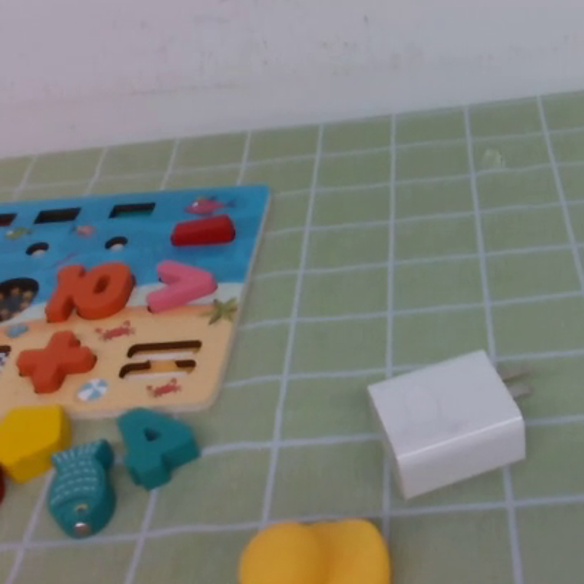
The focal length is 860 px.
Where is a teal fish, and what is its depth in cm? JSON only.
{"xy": [81, 498], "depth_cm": 33.0}
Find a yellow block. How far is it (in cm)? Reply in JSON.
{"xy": [29, 434], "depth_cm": 35.2}
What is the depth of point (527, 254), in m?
0.425
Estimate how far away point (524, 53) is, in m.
0.521
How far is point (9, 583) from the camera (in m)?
0.327
